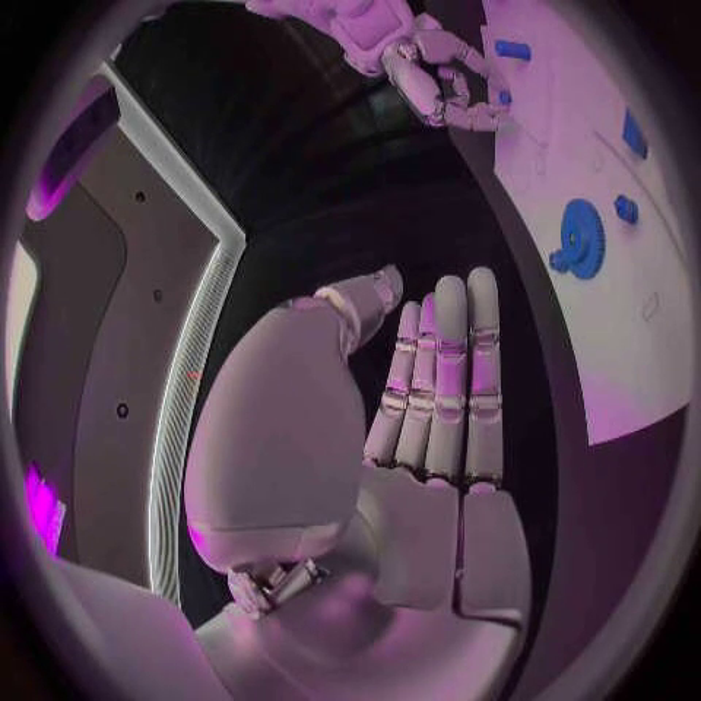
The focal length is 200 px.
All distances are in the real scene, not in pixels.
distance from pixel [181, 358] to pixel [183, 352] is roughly 3.4cm
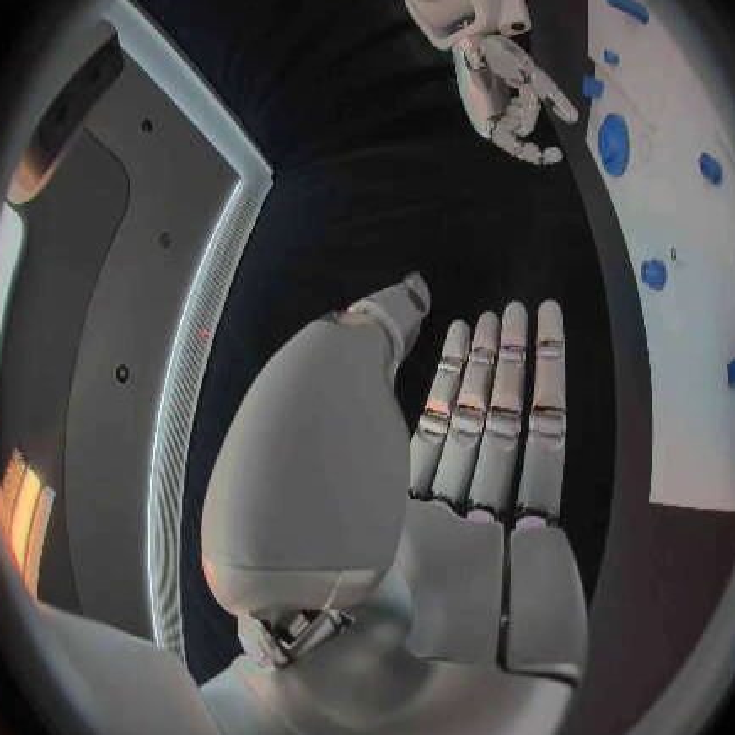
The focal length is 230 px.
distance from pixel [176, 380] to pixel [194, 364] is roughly 13.1cm
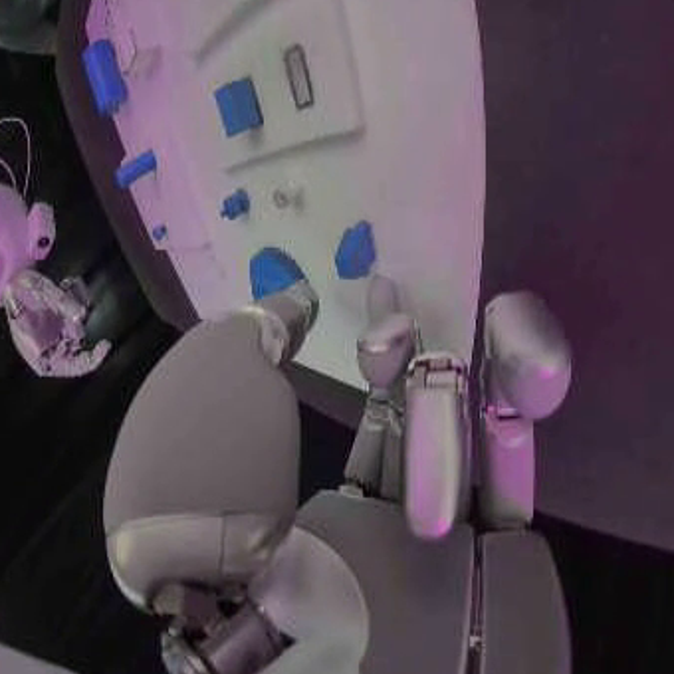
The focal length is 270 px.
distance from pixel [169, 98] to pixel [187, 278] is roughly 21.0cm
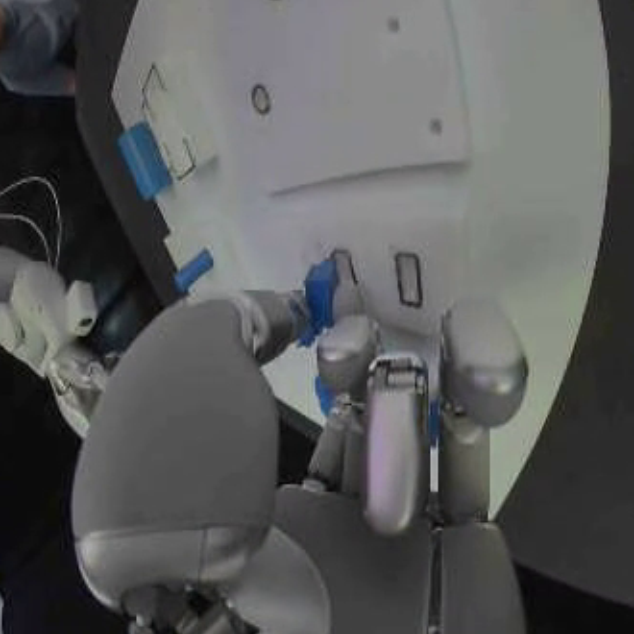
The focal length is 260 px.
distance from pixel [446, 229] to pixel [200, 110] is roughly 15.8cm
